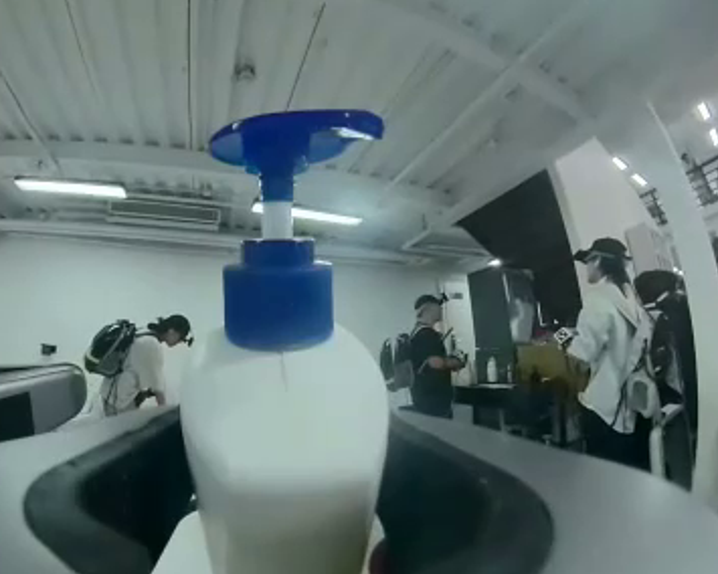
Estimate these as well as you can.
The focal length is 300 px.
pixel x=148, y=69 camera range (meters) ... 1.32
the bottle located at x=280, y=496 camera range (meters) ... 0.05
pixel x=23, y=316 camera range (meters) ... 2.23
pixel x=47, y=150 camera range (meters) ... 1.44
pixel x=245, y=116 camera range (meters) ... 1.91
